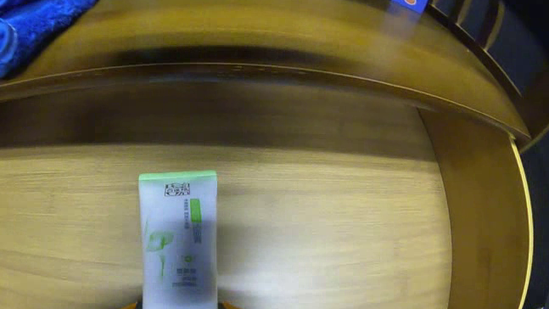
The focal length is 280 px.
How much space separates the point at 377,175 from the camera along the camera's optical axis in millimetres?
229

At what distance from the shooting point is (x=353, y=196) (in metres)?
0.213

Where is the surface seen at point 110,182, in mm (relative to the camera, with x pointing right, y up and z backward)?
(-114, -21, -170)

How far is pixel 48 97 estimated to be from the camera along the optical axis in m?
0.190

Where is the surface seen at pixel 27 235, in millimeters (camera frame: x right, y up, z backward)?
(-176, -63, -134)

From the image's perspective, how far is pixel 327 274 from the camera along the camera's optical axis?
0.181 m

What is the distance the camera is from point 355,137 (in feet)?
0.788

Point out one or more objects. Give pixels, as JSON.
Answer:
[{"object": "bench", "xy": [244, 26]}]

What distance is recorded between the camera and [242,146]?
0.682 ft

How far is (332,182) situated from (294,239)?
5.9 cm

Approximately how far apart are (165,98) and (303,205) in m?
0.145

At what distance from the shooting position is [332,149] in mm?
227

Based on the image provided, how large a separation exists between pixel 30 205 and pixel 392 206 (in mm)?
293

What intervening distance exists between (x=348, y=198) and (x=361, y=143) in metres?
0.059

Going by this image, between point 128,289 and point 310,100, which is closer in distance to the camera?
point 128,289

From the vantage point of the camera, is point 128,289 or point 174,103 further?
point 174,103

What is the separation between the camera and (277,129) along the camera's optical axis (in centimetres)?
22.2
